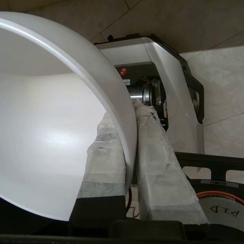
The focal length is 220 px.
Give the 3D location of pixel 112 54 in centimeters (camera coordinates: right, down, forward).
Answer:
(-4.1, -28.4, 92.3)

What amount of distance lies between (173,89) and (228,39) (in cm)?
34.5

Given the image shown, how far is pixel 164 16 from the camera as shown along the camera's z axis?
1.005 metres

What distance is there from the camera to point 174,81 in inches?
34.70

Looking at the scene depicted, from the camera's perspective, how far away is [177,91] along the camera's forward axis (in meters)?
0.891

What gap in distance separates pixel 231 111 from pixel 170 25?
20.05 inches

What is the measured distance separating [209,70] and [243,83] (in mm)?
160

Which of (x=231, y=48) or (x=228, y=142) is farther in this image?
(x=228, y=142)

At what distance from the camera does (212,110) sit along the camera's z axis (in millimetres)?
1120

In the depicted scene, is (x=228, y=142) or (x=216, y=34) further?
(x=228, y=142)

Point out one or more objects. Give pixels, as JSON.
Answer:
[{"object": "dish", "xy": [4, 111]}]

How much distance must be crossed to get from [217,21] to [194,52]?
0.502 feet

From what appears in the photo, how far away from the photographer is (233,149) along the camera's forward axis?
1.168m

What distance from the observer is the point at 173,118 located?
93.5 cm

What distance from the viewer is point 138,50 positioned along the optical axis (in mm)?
880

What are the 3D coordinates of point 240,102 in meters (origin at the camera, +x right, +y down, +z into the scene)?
(0.560, -0.090, 1.059)

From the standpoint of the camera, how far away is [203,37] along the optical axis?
99.1 cm
